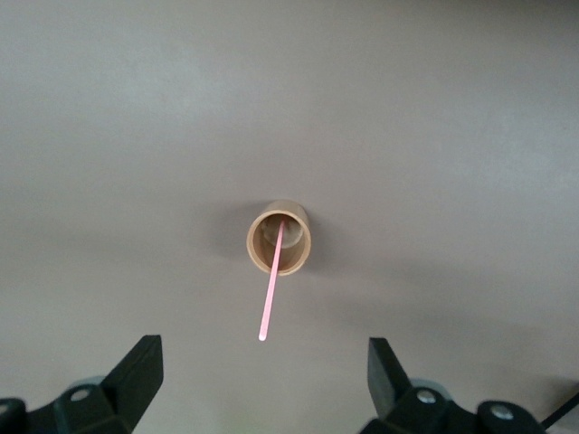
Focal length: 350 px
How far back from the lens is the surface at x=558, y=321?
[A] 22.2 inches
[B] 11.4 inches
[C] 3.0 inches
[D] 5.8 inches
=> [A] 22.2 inches
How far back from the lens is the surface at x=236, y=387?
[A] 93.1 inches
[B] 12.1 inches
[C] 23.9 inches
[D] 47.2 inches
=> [C] 23.9 inches
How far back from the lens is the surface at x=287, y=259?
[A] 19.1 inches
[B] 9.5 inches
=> [A] 19.1 inches
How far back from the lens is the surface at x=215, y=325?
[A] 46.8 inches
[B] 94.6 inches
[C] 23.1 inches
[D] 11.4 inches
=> [C] 23.1 inches
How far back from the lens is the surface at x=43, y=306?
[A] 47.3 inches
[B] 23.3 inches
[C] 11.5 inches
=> [B] 23.3 inches
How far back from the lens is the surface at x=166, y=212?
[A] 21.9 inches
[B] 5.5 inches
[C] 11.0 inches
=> [A] 21.9 inches
